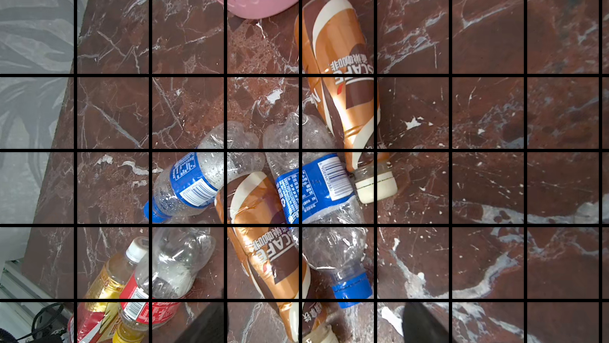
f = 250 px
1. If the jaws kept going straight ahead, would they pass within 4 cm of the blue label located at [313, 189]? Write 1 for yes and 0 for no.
1
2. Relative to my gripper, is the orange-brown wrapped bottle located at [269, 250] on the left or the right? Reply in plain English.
Hmm, left.
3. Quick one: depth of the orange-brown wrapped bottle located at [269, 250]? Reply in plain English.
I'd estimate 20.6 cm.
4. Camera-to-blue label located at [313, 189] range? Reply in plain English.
21.0 cm.
